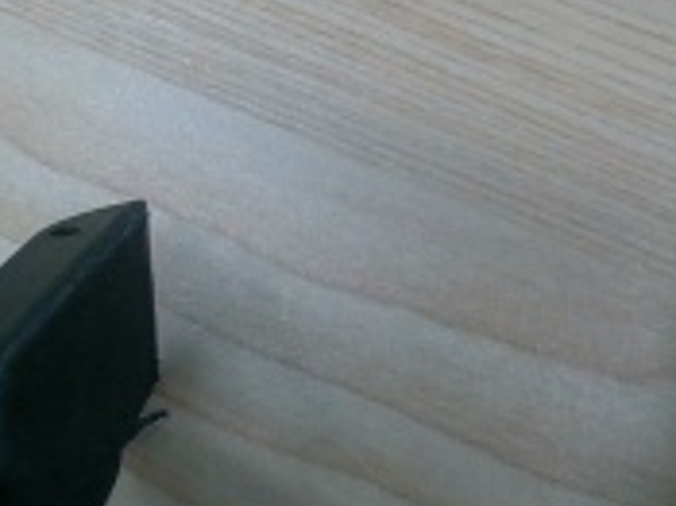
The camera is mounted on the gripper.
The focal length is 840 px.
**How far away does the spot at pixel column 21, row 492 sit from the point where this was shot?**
6.6 cm

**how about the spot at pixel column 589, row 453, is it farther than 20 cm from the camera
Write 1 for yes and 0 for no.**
0

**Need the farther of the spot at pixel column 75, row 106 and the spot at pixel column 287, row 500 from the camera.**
the spot at pixel column 75, row 106

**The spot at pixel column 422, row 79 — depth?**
12.4 cm

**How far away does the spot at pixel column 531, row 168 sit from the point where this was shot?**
11.7 cm

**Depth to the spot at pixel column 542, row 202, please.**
11.4 cm

